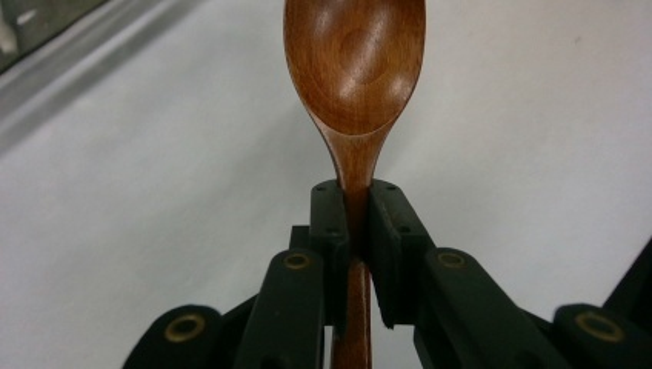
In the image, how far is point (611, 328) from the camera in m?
0.050

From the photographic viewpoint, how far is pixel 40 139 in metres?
0.133

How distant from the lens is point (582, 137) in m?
0.174

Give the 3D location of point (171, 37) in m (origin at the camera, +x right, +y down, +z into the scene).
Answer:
(-0.068, -0.065, 0.146)

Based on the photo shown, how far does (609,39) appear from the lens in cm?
18.4

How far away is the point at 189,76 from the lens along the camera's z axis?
145mm

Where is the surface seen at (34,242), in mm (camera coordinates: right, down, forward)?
(-113, 22, 128)

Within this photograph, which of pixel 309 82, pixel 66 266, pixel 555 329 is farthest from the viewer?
pixel 66 266

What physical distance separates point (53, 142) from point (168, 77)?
0.052m

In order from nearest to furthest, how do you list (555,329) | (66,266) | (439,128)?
(555,329) < (66,266) < (439,128)

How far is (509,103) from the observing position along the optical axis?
0.555 ft

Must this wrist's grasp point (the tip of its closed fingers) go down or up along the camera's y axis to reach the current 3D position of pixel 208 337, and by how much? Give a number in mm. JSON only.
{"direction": "down", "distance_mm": 17}

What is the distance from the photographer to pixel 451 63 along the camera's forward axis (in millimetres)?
167

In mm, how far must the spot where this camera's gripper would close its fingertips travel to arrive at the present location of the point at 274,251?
48

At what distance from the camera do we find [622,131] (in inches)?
7.01

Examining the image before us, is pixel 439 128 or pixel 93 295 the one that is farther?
pixel 439 128

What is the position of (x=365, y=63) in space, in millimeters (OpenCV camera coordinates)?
(10, -30, 82)

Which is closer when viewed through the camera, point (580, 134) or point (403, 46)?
point (403, 46)

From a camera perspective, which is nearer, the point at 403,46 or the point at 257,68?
the point at 403,46

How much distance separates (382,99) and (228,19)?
0.343ft

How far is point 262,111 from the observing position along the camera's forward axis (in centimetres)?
14.9

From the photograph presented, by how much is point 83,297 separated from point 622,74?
0.283 m

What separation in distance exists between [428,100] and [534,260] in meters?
0.094

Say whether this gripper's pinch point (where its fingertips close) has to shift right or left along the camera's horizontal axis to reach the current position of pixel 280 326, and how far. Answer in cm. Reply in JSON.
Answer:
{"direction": "left", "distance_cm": 1.7}

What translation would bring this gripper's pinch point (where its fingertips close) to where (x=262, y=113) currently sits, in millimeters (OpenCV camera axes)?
(-38, -39, 35)

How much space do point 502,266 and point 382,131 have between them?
4.49 inches

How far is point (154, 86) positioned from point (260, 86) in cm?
4.5
